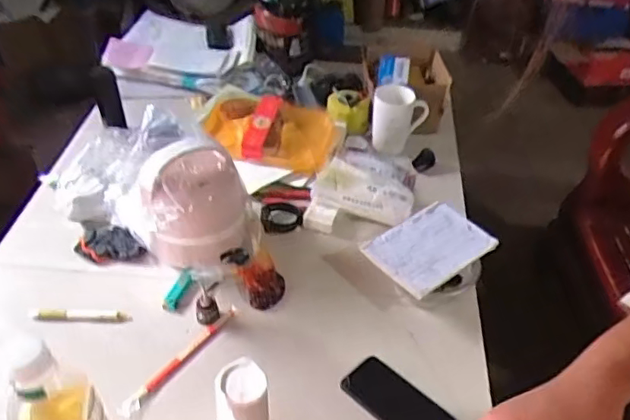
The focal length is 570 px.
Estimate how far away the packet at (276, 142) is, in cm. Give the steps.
Edges: (204, 116), (338, 147)
Physical span across the line of sight ~ 25.8 cm
Span in pixels = sqrt((338 - 204)**2 + (147 - 116)**2) = 138 px
Distance from the camera = focal length * physical span / span in pixels = 570 * 25.8 / 138 = 106.6 cm
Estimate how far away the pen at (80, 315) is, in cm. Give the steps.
Edges: (29, 315), (130, 317)
Physical span across the line of sight ~ 14.4 cm
Span in pixels = sqrt((130 - 29)**2 + (317 - 315)**2) = 101 px
Distance from the camera = focal length * physical span / span in pixels = 570 * 14.4 / 101 = 81.3 cm
